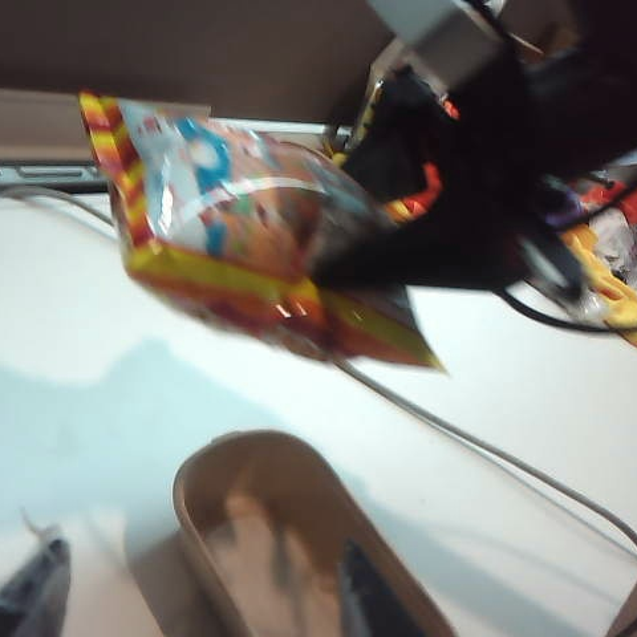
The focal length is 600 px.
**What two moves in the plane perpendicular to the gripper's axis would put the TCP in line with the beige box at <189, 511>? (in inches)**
It's 1.3 in to the left and 7.3 in down.

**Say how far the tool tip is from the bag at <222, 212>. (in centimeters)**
roughly 14.5 cm

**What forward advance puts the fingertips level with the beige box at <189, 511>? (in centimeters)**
18.5 cm ahead.

